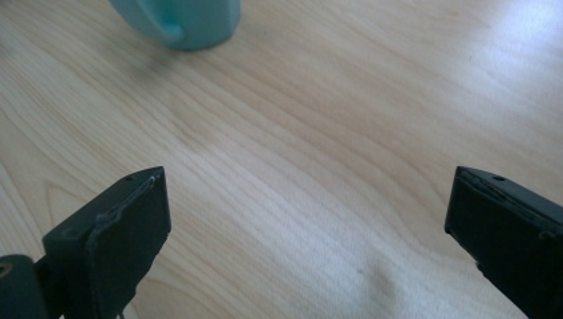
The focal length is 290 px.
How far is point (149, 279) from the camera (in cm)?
13.1
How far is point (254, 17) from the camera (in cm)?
23.3
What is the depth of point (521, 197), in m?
0.069
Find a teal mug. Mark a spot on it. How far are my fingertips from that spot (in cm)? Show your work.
Where the fingertips would meet: pixel (303, 176), depth ≈ 11.2 cm
Teal mug: pixel (190, 24), depth ≈ 19.4 cm
Forward = object depth - fingertip depth = 19.4 - 11.2 = 8.2 cm
Right of the fingertips ≈ -7.0 cm
Down from the fingertips ≈ -9.7 cm
Total distance = √(forward² + right² + down²) = √(8.2² + (-7.0)² + (-9.7)²) = 14.5 cm
